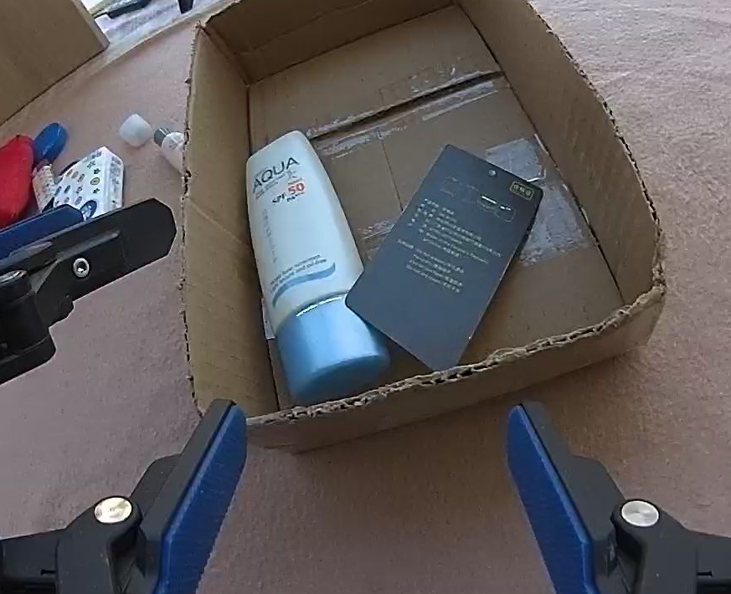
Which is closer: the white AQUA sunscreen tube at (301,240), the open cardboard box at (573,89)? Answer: the open cardboard box
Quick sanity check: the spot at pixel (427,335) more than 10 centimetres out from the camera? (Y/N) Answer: Y
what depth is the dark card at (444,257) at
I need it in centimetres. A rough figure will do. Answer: 21 centimetres
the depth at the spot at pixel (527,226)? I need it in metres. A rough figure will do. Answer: 0.21 metres
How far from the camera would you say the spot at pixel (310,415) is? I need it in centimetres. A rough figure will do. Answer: 16 centimetres
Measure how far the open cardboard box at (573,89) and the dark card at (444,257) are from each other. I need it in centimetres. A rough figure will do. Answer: 9 centimetres
